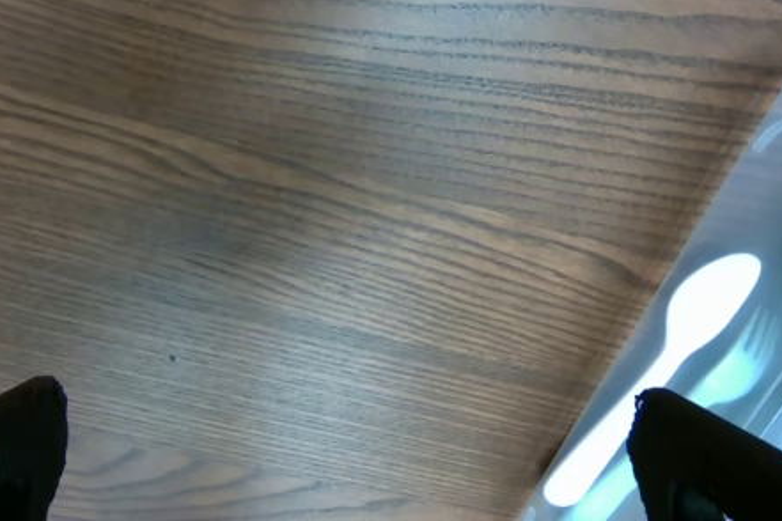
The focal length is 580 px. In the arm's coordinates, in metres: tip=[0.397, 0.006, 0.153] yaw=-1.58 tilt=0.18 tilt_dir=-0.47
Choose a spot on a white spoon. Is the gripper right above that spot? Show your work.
White spoon: at (711, 293)
Spot straight below the gripper: (321, 174)
Error right in the picture: about 0.183 m
Error up in the picture: about -0.056 m
Picture right, in the arm's axes = (cos(yaw), sin(yaw)) = (cos(-1.58), sin(-1.58)) = (-0.009, -1.000)
Picture up, in the arm's axes = (-sin(yaw), cos(yaw)) = (1.000, -0.009)
Move = error right * picture right + error up * picture up = 0.183 * (-0.009, -1.000) + (-0.056) * (1.000, -0.009) = (-0.058, -0.182) m
Target = tip + move = (0.397, 0.006) + (-0.058, -0.182) = (0.339, -0.176) m
Length of the move = sqrt((-0.058)^2 + (-0.182)^2) = 0.191 m
Lined up (within 0.02 m)? 0.191 >= 0.02, so no
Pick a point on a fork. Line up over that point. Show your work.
Fork: at (731, 380)
Spot straight below the gripper: (321, 174)
Error right in the picture: about 0.210 m
Error up in the picture: about -0.110 m
Picture right, in the arm's axes = (cos(yaw), sin(yaw)) = (cos(-1.58), sin(-1.58)) = (-0.009, -1.000)
Picture up, in the arm's axes = (-sin(yaw), cos(yaw)) = (1.000, -0.009)
Move = error right * picture right + error up * picture up = 0.210 * (-0.009, -1.000) + (-0.110) * (1.000, -0.009) = (-0.112, -0.209) m
Target = tip + move = (0.397, 0.006) + (-0.112, -0.209) = (0.285, -0.203) m
Length of the move = sqrt((-0.112)^2 + (-0.209)^2) = 0.237 m
Lined up already (within 0.02 m)? 0.237 >= 0.02, so no
